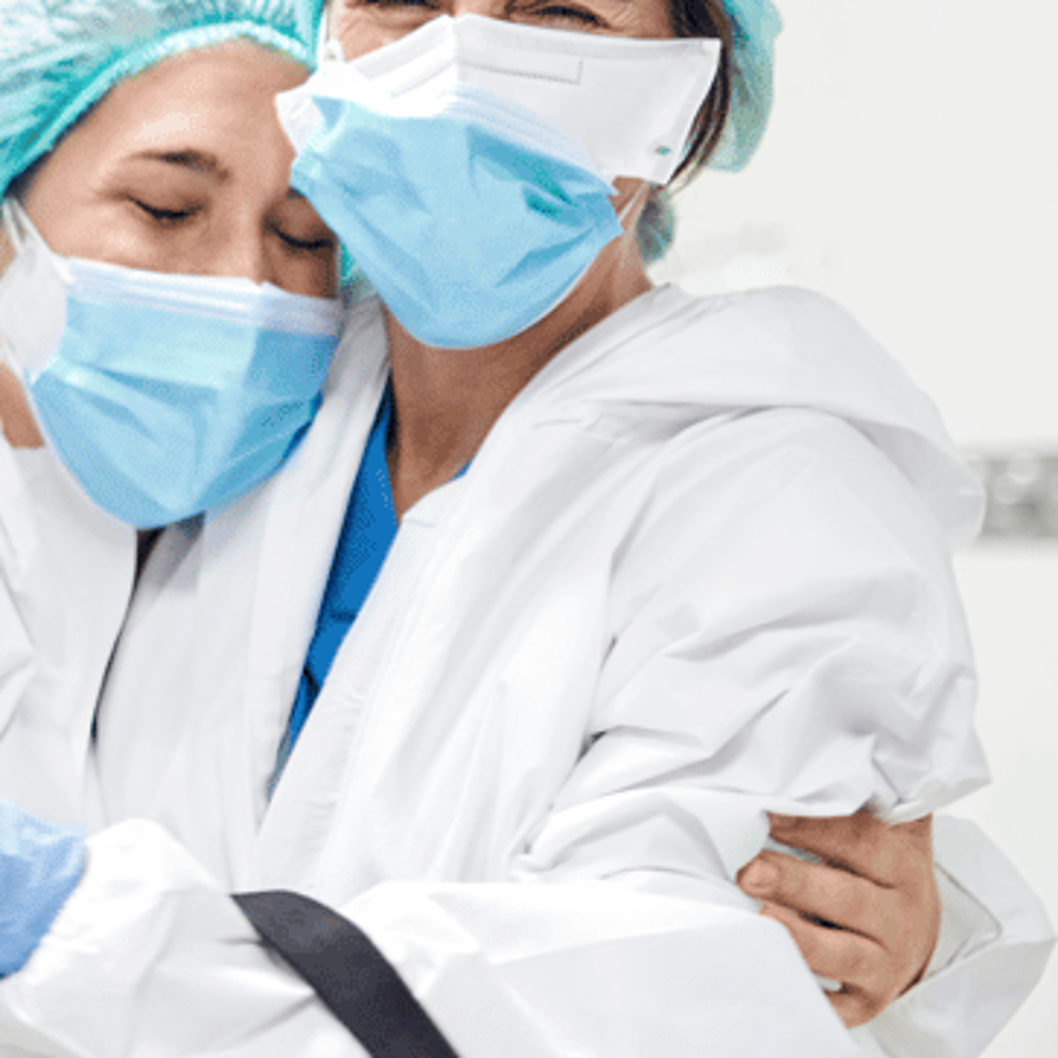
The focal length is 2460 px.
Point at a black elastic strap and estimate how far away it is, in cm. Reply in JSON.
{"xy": [406, 1044], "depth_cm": 75.8}
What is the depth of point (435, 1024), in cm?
75.7
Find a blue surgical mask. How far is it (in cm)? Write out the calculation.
Position in the image: (488, 161)
Edge pixels: (324, 220), (721, 56)
Size in the image = sqrt((721 - 324)^2 + (220 - 56)^2) = 430 px
Actual size ≈ 16.3 cm
Distance from the camera = focal length * actual size / size in the image = 2460 * 16.3 / 430 = 93.3 cm
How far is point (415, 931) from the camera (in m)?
0.771
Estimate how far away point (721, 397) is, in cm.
91.0
